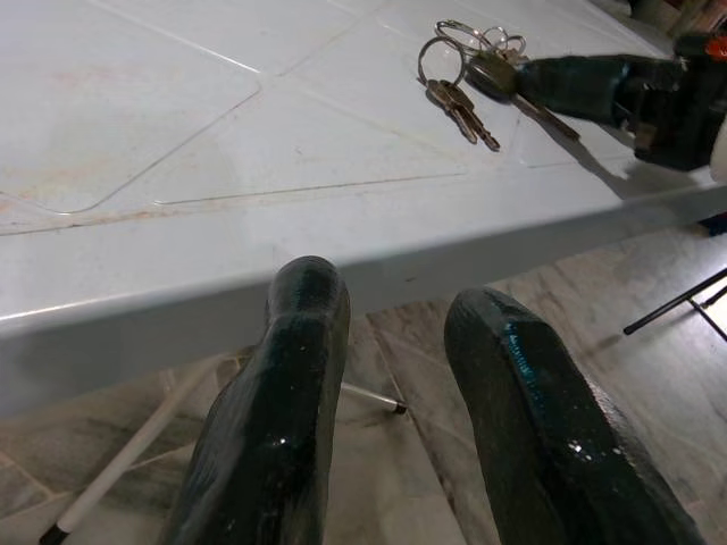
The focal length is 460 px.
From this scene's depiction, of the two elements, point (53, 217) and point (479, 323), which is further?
point (53, 217)

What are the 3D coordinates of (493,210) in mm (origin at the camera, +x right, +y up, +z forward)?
(52, 26, 192)

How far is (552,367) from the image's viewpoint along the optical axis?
66 millimetres

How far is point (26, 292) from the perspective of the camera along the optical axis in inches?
4.36

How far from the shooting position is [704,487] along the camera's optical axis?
1048 mm

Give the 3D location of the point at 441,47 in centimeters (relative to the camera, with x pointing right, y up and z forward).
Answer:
(4.6, 13.9, 28.5)

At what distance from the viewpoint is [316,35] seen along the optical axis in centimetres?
24.1

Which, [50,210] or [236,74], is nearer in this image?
[50,210]

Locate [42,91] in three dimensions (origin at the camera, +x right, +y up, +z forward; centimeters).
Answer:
(-10.8, 6.0, 15.3)

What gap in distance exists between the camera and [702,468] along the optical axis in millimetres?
1082

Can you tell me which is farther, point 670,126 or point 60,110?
point 670,126

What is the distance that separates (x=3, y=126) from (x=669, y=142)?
0.276m

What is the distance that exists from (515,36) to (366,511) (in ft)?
2.510

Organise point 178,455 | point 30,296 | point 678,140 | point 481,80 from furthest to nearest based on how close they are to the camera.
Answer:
1. point 178,455
2. point 481,80
3. point 678,140
4. point 30,296

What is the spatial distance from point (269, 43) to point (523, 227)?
0.482 ft

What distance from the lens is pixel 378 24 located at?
27.7 cm

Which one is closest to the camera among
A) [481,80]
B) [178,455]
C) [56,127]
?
[56,127]

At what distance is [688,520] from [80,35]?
230mm

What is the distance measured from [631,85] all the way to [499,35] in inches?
5.27

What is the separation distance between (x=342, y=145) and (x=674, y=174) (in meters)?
0.212

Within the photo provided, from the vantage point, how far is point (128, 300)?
0.117 meters

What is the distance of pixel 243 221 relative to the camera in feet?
0.477

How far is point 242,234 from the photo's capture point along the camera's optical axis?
0.465 ft
